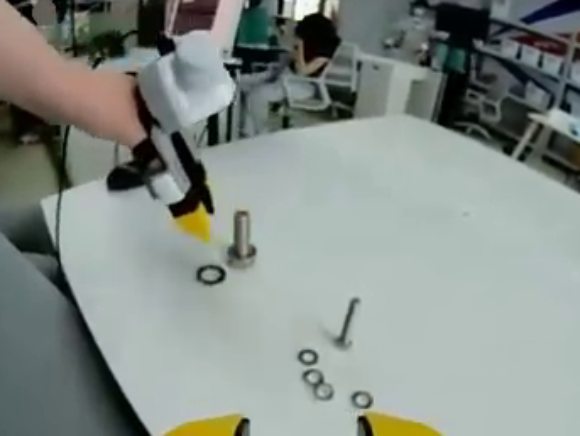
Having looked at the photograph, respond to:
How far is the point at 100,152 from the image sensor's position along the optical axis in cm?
190.0

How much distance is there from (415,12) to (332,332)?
5393mm

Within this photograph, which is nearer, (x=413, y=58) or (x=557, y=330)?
(x=557, y=330)

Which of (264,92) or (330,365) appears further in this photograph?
(264,92)

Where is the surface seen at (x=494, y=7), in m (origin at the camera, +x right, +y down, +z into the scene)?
(2.794, -3.029, 3.745)

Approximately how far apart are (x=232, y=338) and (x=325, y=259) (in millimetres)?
165

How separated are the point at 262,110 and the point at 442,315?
232.2 cm

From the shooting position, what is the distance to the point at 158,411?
242 mm

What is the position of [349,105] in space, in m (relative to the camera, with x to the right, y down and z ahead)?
(0.616, -1.193, 3.612)

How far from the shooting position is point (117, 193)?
0.55 meters

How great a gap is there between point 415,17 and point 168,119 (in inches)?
199.40

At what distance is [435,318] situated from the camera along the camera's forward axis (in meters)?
0.36

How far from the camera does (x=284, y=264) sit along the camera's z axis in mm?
422

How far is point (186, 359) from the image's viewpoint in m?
0.29

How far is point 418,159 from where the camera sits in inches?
31.56

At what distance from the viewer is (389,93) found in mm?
3249

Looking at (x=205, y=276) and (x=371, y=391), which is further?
(x=205, y=276)
